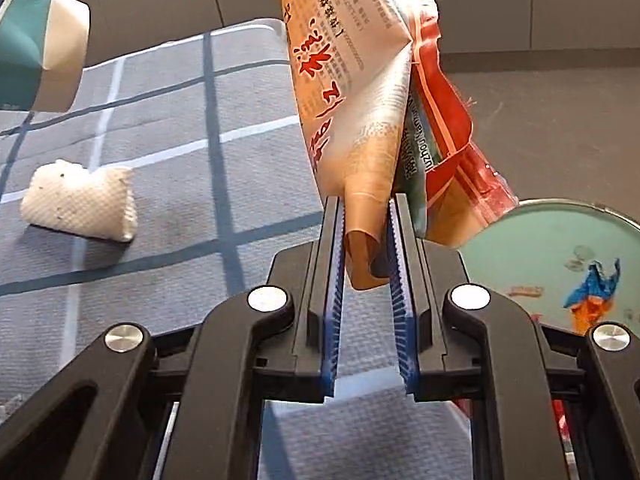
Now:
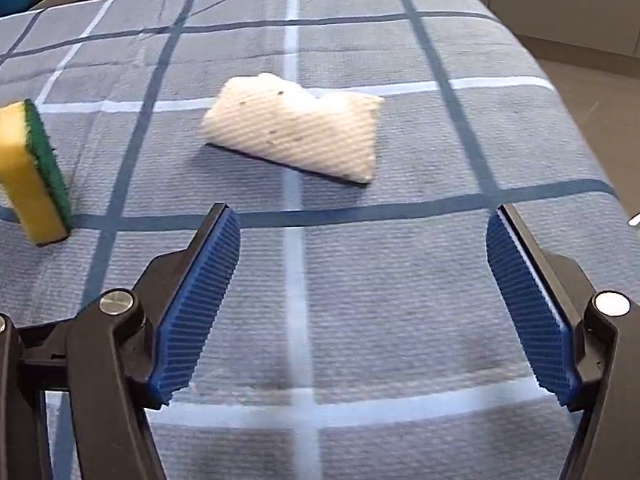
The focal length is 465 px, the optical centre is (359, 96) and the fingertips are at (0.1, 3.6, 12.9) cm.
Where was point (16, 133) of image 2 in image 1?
out of view
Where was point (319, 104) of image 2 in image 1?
[88, 179]
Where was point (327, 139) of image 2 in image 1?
[91, 209]
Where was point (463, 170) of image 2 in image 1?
[208, 219]
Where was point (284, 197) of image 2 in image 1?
[72, 261]
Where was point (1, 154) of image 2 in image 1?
out of view
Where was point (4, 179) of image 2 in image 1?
out of view
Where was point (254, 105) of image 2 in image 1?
[47, 188]
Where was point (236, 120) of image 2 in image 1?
[38, 202]
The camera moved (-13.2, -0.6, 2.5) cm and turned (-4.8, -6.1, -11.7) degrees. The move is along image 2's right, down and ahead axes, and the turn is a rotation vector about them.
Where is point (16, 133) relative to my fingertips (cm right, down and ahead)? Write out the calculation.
In image 1: out of view, so can't triangulate
Depth by eye: about 18.3 cm
Right of the camera: about -16.9 cm
Down from the camera: about 1.8 cm
From the fingertips = (right, down, depth) - fingertips = (-16.9, 1.8, 18.3) - (0.1, 3.6, 12.9) = (-17.0, -1.8, 5.4) cm
Between the fingers? no
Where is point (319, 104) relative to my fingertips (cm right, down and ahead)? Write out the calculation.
In image 1: (88, 179)
Lens distortion: too large to triangulate
Depth by eye: about 25.7 cm
Right of the camera = (x - centre x) * depth / focal length = (319 - 359) * 25.7 / 465 = -2.2 cm
Down from the camera = (y - centre y) * depth / focal length = (104 - 96) * 25.7 / 465 = 0.4 cm
From the fingertips = (right, down, depth) - fingertips = (-2.2, 0.4, 25.7) - (0.1, 3.6, 12.9) = (-2.3, -3.2, 12.8) cm
Between the fingers? no
